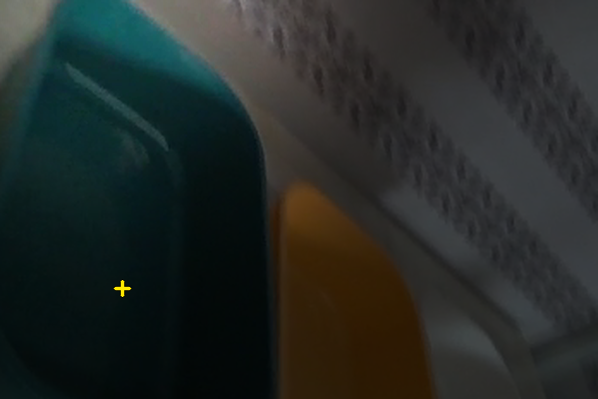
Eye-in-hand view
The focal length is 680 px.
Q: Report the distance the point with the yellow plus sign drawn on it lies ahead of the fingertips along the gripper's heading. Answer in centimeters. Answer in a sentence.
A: The forward offset of the point with the yellow plus sign drawn on it from the gripper's fingertips along the gripper's pointing direction is 21.5 centimeters.
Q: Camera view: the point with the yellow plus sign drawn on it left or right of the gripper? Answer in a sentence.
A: The point with the yellow plus sign drawn on it is positioned to the gripper's left.
